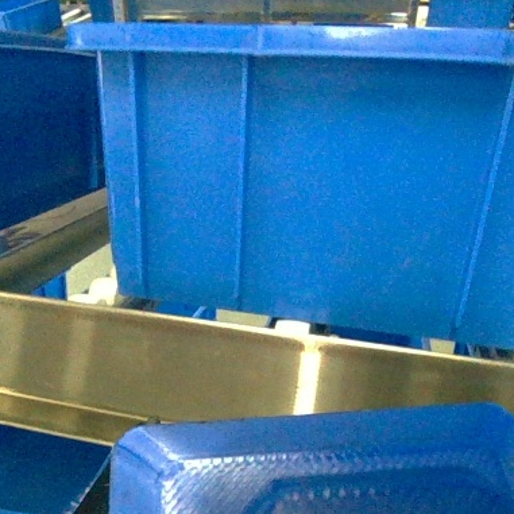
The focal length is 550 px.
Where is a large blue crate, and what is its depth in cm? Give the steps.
Position in the image: (292, 181)
Endpoints: (357, 326), (363, 28)
Span in pixels = √((363 − 357)² + (326 − 28)²) = 298 px
Physical span ≈ 17.0 cm
Depth = focal length × physical span ÷ span in pixels = 550 × 17.0 ÷ 298 = 31.4 cm
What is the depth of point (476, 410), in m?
0.067
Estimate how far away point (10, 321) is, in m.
0.350
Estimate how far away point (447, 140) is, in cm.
29.4
